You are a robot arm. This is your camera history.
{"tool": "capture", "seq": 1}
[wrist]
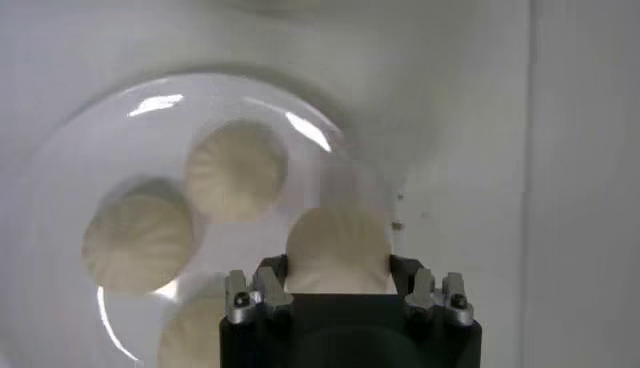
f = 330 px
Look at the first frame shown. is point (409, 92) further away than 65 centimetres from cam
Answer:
no
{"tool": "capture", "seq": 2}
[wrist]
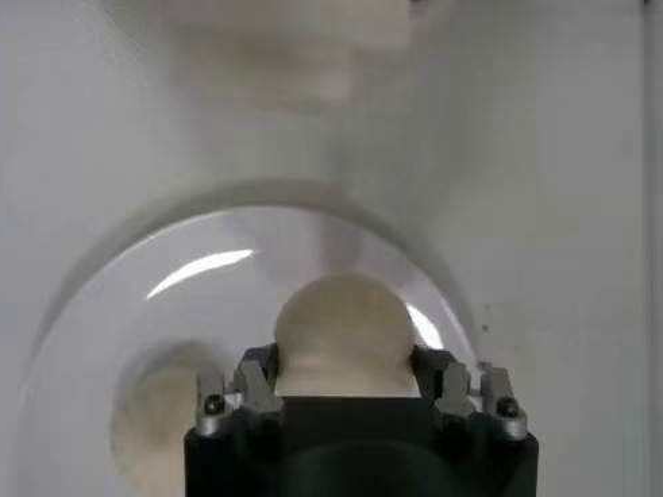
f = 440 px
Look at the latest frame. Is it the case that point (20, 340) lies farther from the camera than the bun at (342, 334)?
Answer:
yes
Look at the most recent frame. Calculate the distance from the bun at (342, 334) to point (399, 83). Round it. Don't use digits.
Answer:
twenty-three centimetres
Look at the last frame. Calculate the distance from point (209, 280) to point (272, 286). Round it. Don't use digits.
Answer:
four centimetres
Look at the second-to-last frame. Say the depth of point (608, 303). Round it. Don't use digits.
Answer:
thirty-three centimetres
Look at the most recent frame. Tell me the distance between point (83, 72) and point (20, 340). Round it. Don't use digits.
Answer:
twenty centimetres
